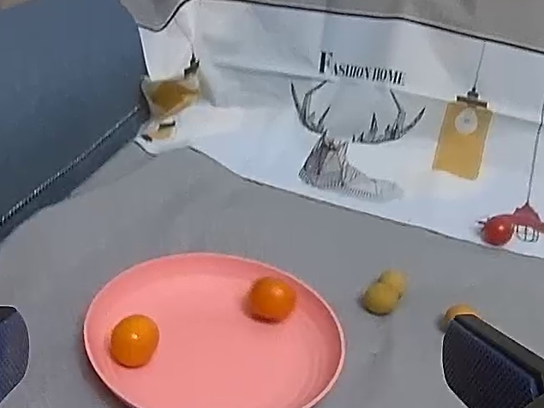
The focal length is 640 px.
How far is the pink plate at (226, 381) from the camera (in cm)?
48.7
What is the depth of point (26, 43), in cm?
65.1
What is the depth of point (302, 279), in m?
0.59
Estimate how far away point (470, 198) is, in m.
0.73
